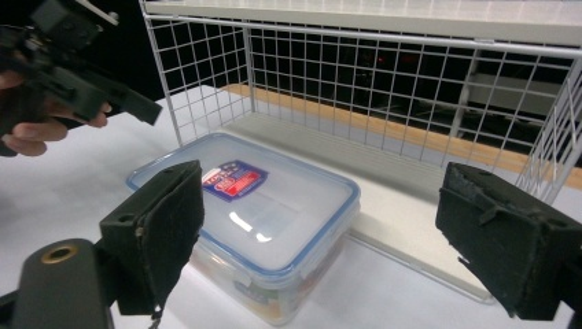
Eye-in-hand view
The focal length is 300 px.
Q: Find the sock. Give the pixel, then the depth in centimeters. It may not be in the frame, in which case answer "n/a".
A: n/a
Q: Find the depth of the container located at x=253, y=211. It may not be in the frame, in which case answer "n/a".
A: About 23.1 centimetres.
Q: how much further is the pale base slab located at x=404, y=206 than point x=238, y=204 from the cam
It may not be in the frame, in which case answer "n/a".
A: About 7.4 centimetres.
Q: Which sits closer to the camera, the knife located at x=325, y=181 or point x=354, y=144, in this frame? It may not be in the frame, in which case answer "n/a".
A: n/a
